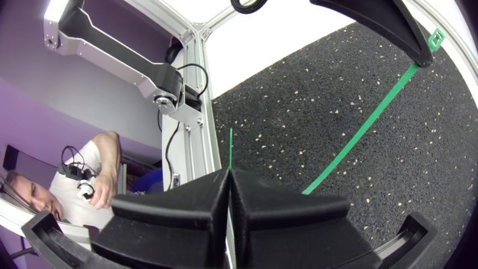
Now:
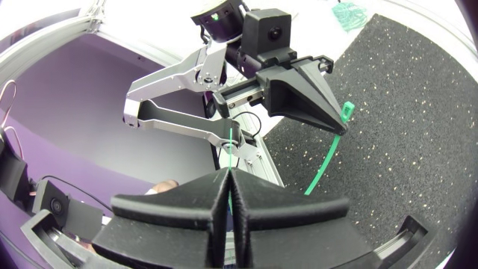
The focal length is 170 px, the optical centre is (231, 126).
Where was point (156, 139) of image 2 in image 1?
[114, 81]
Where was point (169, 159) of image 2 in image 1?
[124, 104]
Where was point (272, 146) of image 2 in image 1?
[219, 115]
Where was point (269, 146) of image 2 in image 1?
[216, 113]
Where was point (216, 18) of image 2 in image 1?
out of view
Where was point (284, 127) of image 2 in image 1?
[240, 94]
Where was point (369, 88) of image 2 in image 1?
[370, 80]
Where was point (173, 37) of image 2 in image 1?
out of view
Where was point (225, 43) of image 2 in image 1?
out of view
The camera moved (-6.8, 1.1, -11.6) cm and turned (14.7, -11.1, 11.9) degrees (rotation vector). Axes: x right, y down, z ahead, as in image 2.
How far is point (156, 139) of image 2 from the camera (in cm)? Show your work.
Same point in image 1: (114, 81)
Lens distortion: too large to triangulate
Depth by eye ≈ 145.5 cm
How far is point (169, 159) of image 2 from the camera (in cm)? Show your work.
Same point in image 1: (124, 104)
Lens distortion: too large to triangulate
Depth by eye ≈ 144.1 cm
